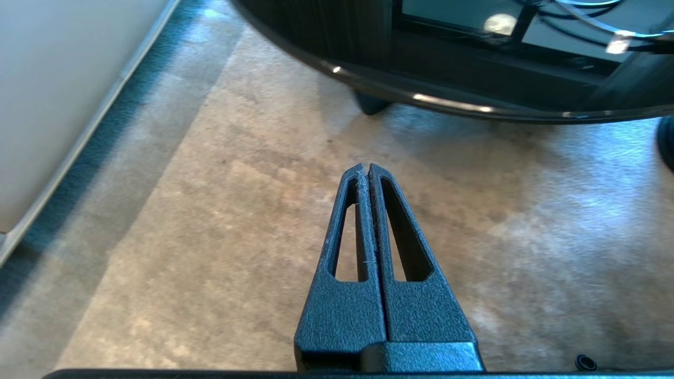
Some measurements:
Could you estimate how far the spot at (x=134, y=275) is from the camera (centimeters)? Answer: Around 75.9 cm
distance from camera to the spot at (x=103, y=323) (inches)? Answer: Around 28.9 in
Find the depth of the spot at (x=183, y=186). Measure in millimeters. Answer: Around 815 mm
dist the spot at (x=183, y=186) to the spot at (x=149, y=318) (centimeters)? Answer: Around 29.9 cm
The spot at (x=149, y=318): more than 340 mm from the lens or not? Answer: Yes
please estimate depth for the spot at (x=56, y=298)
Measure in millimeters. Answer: Around 775 mm
